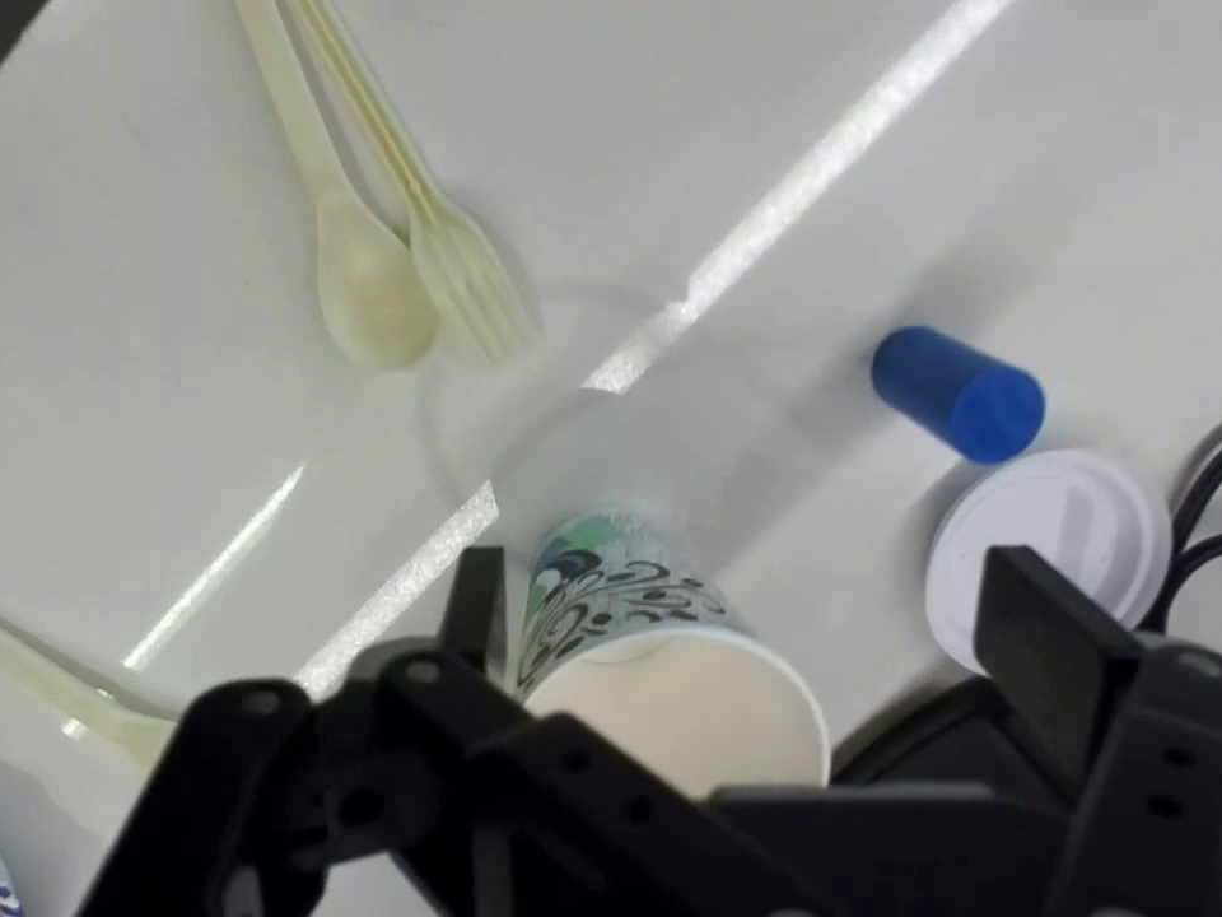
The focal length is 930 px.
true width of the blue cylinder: 2.9 centimeters
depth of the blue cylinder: 27.5 centimeters
